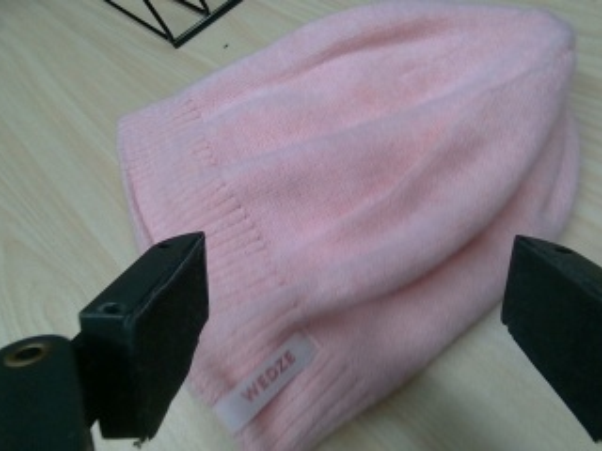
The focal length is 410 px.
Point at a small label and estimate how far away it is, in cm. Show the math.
Location: (268, 373)
Edge pixels: (222, 421), (307, 339)
Span in pixels = √((307 - 222)² + (421 - 339)²) = 118 px
Actual span ≈ 3.6 cm
Depth = focal length · actual span / span in pixels = 410 · 3.6 / 118 = 12.5 cm
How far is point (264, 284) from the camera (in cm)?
14.9
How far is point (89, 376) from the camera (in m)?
0.065
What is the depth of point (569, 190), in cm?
16.7
